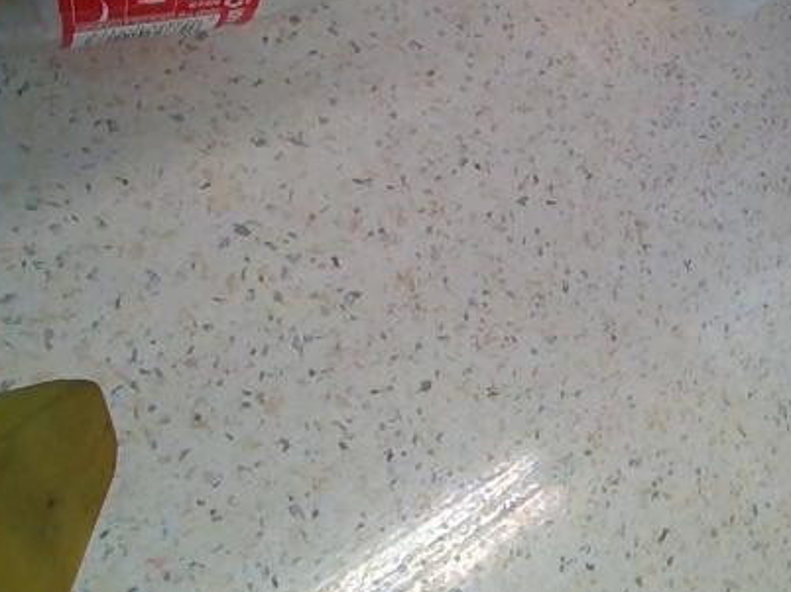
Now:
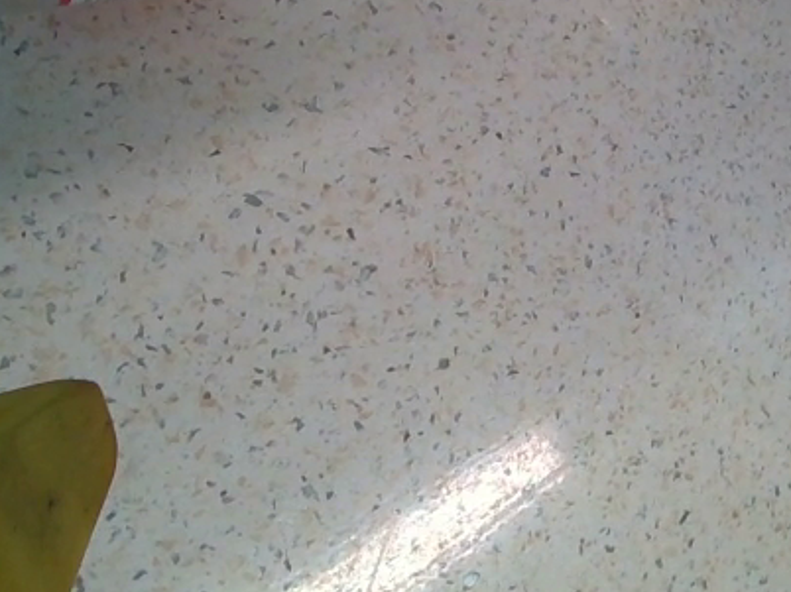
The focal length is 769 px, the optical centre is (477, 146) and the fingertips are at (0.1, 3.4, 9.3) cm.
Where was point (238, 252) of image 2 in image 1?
[228, 280]
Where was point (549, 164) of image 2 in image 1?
[526, 193]
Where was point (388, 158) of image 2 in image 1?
[371, 189]
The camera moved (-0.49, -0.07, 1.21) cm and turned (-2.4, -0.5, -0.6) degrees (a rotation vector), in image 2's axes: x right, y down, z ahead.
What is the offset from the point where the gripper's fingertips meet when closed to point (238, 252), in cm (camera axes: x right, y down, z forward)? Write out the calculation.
Match in image 1: (228, 280)
Lens distortion: small
With the camera's turn undone = (228, 280) rotated by (2.4, 0.5, 0.6) degrees = (236, 244)
Parallax in y = 244 - 252 = -8 px, too small to triangulate
Depth: about 20.2 cm
Right of the camera = (x - centre x) * depth / focal length = (238 - 477) * 20.2 / 769 = -6.3 cm
Down from the camera = (y - centre y) * depth / focal length = (252 - 146) * 20.2 / 769 = 2.8 cm
From the fingertips = (right, down, depth) - fingertips = (-6.3, 2.8, 20.2) - (0.1, 3.4, 9.3) = (-6.4, -0.6, 10.9) cm
Between the fingers? no
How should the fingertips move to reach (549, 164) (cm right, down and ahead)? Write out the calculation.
Match in image 1: (526, 193)
Lens distortion: small
With the camera's turn undone = (526, 193) rotated by (2.4, 0.5, 0.6) degrees = (532, 161)
Parallax in x = 532 - 549 = -17 px
Pixels from centre = 532 - 477 = 55 px
Depth = (focal length * move right - pixels from centre * move ahead) / parallax = (769 * (-0.49) - 55 * 1.21) / (-17) = (-376.81 - 66.55) / (-17) = -443.36 / (-17) = 26.1 cm
Right of the camera = (x - centre x) * depth / focal length = (549 - 477) * 26.1 / 769 = 2.4 cm
Down from the camera = (y - centre y) * depth / focal length = (164 - 146) * 26.1 / 769 = 0.6 cm
From the fingertips = (right, down, depth) - fingertips = (2.4, 0.6, 26.1) - (0.1, 3.4, 9.3) = (2.3, -2.8, 16.8) cm
Between the fingers? no
